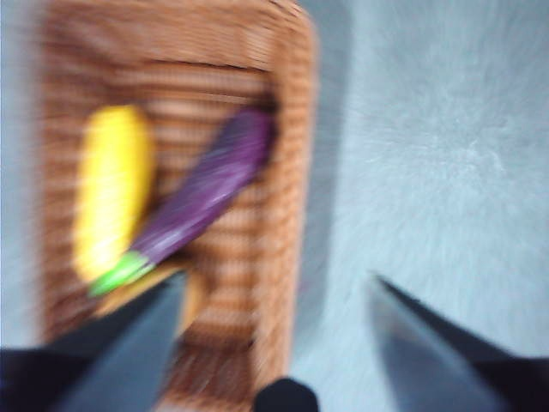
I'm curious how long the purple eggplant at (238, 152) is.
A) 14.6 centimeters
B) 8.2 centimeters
A
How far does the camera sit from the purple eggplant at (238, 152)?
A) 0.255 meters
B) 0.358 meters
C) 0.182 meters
A
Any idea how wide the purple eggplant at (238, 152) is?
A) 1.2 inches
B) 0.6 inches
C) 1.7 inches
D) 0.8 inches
A
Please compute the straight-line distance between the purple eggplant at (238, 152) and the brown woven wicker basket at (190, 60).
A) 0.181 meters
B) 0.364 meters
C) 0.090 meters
C
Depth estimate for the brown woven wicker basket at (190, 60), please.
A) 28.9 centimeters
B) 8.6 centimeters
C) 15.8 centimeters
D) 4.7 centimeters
A
